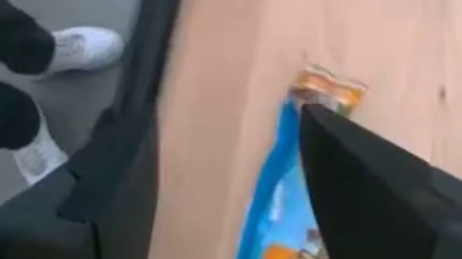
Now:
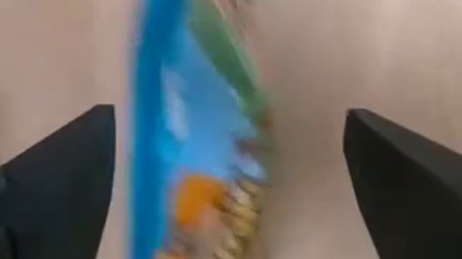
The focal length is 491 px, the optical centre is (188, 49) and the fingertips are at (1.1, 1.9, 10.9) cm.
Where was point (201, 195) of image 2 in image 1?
[279, 257]
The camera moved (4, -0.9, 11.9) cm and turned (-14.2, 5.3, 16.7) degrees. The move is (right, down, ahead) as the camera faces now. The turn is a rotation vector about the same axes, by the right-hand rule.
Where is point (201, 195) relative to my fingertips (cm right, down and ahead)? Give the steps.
Same point in image 1: (279, 257)
Lens distortion: small
With the camera's turn undone = (279, 257) rotated by (14.2, -5.3, -16.7) degrees = (263, 99)
Disparity in y = 99 - 195 = -96 px
Pixels from centre = 99 - 49 = 50 px
Depth = (focal length * move down - pixels from centre * move ahead) / disparity = (491 * (-0.9) - 50 * 11.9) / (-96) = (-441.9 - 595) / (-96) = -1036.9 / (-96) = 10.8 cm
Right of the camera = (x - centre x) * depth / focal length = (201 - 188) * 10.8 / 491 = 0.3 cm
Down from the camera = (y - centre y) * depth / focal length = (195 - 49) * 10.8 / 491 = 3.2 cm
From the fingertips = (right, down, depth) - fingertips = (0.3, 3.2, 10.8) - (1.1, 1.9, 10.9) = (-0.8, 1.3, -0.1) cm
If I closed now, would that point be between the fingertips? maybe
